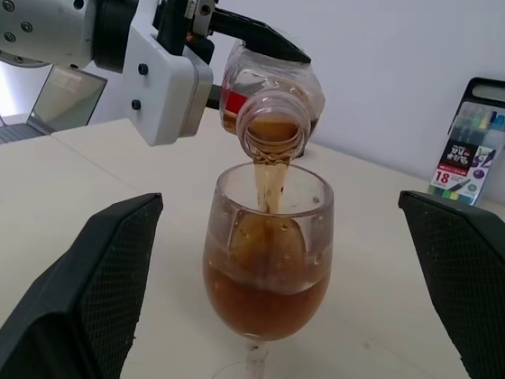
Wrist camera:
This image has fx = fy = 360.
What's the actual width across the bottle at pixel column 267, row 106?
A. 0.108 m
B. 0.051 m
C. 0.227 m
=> B.
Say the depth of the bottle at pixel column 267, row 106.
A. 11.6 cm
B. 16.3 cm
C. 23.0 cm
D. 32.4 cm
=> B.
